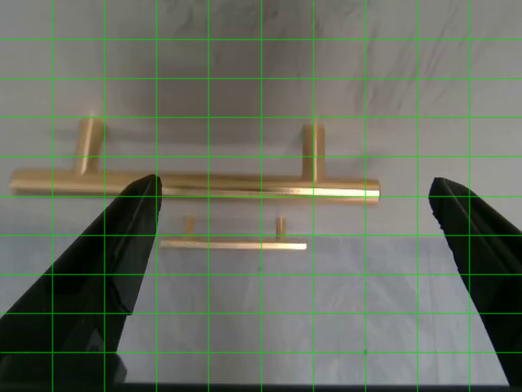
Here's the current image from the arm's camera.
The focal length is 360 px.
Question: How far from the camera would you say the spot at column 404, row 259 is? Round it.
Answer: The spot at column 404, row 259 has a depth from the camera of 55 centimeters.

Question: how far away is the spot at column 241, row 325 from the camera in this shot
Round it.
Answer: Seen from the camera, the spot at column 241, row 325 lies at a depth of 53 centimeters.

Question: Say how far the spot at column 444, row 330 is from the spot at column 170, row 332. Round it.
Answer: Between the spot at column 444, row 330 and the spot at column 170, row 332, the distance is 41 centimeters.

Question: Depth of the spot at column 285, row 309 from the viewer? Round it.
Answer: The spot at column 285, row 309 sits 53 centimeters from the camera.

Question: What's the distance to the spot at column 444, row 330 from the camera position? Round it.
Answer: The depth of the spot at column 444, row 330 is 53 centimeters.

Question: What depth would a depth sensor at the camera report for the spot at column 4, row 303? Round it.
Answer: The spot at column 4, row 303 appears at a camera distance of 53 centimeters.

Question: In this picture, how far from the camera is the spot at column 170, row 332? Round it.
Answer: From the viewpoint of this photo, the spot at column 170, row 332 is 53 centimeters away.

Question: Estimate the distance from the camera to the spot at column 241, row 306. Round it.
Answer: The spot at column 241, row 306 has a depth from the camera of 53 centimeters.

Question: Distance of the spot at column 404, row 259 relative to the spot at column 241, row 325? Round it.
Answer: From the spot at column 241, row 325 to the spot at column 404, row 259 it is 27 centimeters.

